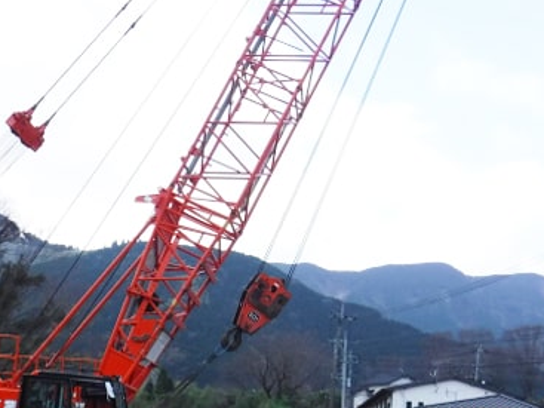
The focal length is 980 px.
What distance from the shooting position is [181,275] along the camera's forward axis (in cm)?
1853

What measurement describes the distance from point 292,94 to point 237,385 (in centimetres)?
6112

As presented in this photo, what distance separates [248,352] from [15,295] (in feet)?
132

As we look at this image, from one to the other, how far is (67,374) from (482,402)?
34.0 m

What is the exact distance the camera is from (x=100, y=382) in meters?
15.5

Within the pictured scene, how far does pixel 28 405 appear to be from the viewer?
15.1 metres

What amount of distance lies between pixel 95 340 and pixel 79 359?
1608 inches

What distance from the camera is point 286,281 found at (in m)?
18.8

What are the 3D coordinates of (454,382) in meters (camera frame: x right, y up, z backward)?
(12.10, -11.81, -64.83)

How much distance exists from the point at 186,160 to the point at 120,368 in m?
4.25

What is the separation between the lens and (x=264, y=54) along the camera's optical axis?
789 inches

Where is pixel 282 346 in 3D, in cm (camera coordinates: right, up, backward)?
(76, -1051, -7208)

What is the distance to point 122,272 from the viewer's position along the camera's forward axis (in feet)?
63.8

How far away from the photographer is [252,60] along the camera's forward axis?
20.0 metres

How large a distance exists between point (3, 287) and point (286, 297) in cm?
2475

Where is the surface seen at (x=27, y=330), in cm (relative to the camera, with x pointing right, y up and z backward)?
(-1002, -516, -3991)

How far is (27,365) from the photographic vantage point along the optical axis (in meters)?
16.2

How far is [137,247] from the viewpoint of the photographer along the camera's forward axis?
20664 millimetres
